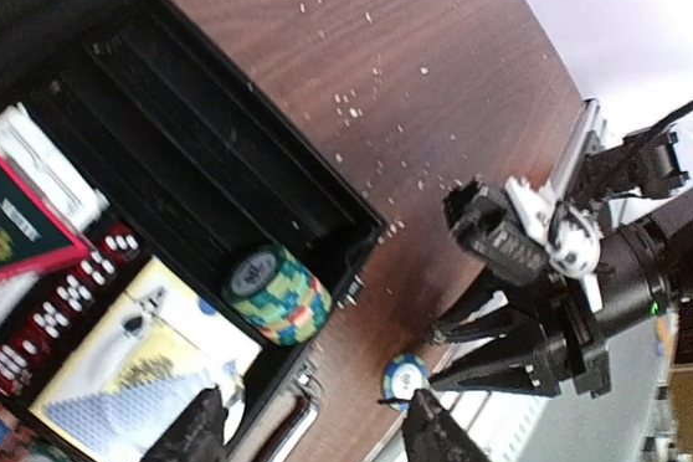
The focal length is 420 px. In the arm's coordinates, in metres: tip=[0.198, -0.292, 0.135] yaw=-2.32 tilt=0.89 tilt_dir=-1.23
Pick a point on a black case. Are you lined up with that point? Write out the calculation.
Black case: pixel (164, 124)
Going straight down, the gripper lands at: (208, 373)
Error right in the picture ~ -0.028 m
Error up in the picture ~ 0.124 m
Picture right, in the arm's axes = (cos(yaw), sin(yaw)) = (cos(-2.32), sin(-2.32)) = (-0.681, -0.732)
Picture up, in the arm's axes = (-sin(yaw), cos(yaw)) = (0.732, -0.681)
Move = error right * picture right + error up * picture up = -0.028 * (-0.681, -0.732) + 0.124 * (0.732, -0.681) = (0.110, -0.064) m
Goal = tip + move = (0.198, -0.292) + (0.110, -0.064) = (0.308, -0.356) m
Length of the move = sqrt(0.110**2 + (-0.064)**2) = 0.127 m
Lined up (within 0.02 m)? 0.127 >= 0.02, so no
